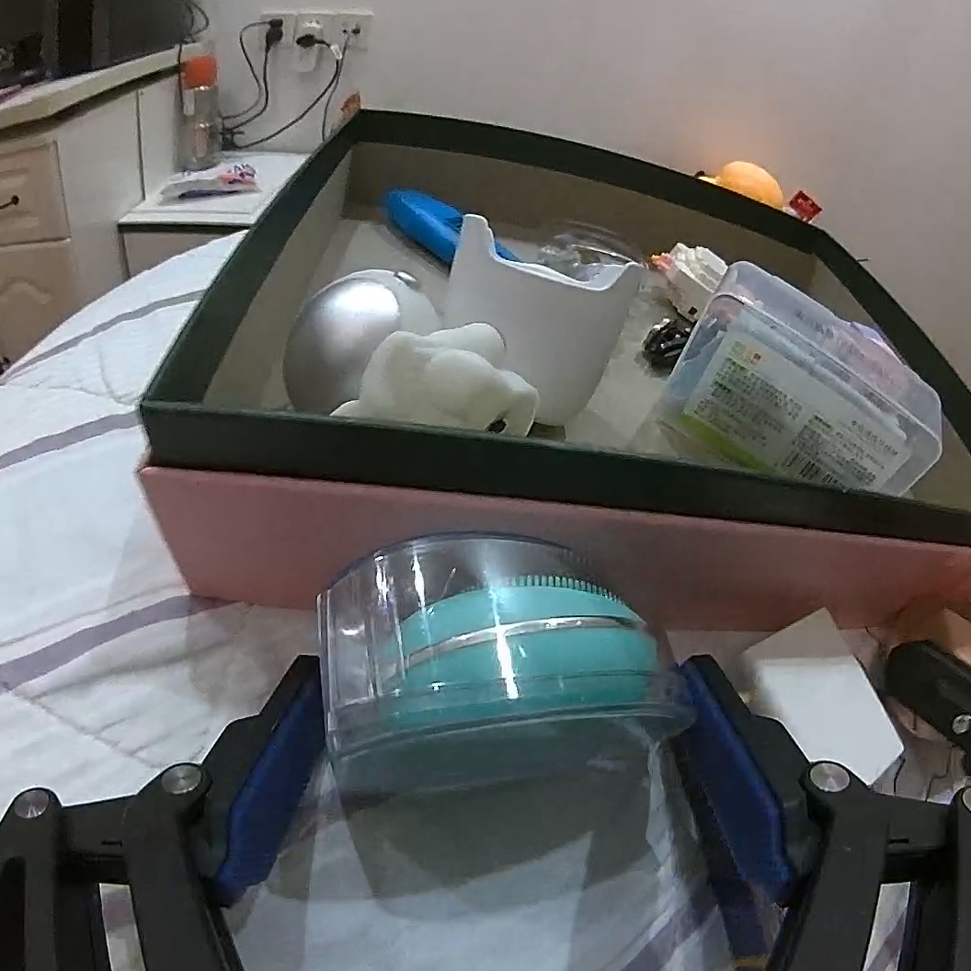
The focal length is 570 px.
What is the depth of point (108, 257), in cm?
76.5
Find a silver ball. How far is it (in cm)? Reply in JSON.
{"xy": [348, 342], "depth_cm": 12.4}
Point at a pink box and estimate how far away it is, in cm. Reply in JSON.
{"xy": [606, 558], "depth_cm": 11.3}
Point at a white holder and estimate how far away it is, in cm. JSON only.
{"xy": [542, 324], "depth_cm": 14.2}
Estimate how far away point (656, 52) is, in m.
0.83
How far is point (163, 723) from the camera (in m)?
0.10
